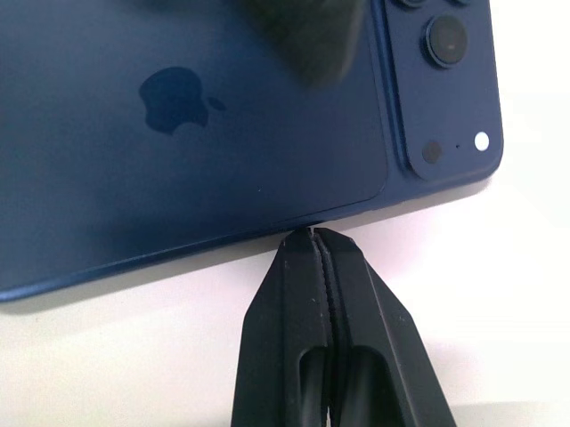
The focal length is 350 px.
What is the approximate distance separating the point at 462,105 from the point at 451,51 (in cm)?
1.7

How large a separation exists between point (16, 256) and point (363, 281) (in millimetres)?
78

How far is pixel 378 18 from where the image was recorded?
10.2cm

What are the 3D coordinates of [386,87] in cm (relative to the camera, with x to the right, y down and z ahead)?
(3.1, -3.6, 10.1)

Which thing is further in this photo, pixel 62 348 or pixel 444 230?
pixel 444 230

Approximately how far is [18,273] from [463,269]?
0.433ft

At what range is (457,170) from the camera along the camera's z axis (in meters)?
0.107

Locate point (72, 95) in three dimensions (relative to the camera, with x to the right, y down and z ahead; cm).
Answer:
(-4.7, -2.7, 7.9)

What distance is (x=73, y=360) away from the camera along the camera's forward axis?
9.5 cm

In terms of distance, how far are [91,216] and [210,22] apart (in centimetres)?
5.5

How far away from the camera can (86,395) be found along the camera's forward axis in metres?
0.095

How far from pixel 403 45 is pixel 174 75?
66mm

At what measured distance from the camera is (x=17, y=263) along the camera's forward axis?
0.080m

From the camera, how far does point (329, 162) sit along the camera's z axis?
95 millimetres

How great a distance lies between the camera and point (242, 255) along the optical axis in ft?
0.342

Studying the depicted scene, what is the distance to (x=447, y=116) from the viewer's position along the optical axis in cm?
10.5

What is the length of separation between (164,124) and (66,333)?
0.208 feet

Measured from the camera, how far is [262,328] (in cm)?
6.1

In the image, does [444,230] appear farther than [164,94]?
Yes

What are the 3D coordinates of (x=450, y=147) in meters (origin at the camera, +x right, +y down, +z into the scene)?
(0.052, -0.020, 0.106)

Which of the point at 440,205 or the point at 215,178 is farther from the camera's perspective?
the point at 440,205
